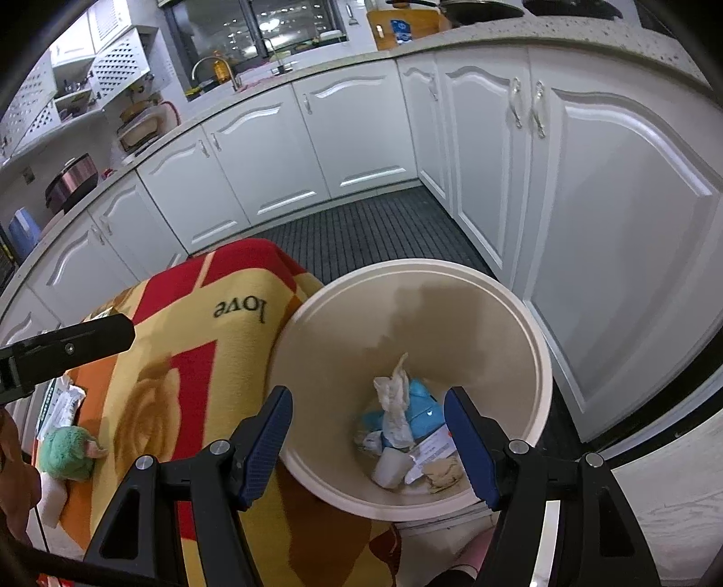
(1) Not the pixel distance, the real one: how far is the spot at <289, 393> from the spot at <140, 211>? A rough figure will do.
Solution: Best guess: 1.53 metres.
(2) Is the spot at <368, 412> or is the spot at <134, 258> the farther one from the camera?
Solution: I'd go with the spot at <134, 258>.
(3) How far does the camera sit from the spot at <284, 458>? A rough figure will do.
Solution: Around 0.20 metres.
(4) Say which is nearer to the lens: the spot at <140, 211> or the spot at <289, 393>.
Solution: the spot at <289, 393>
(5) Let me know the depth of the spot at <158, 134>. A rough figure will do.
Solution: It's about 1.15 metres away.
(6) From the camera, how far is the spot at <240, 147>? A rough figure will do.
Solution: 1.03 metres from the camera.
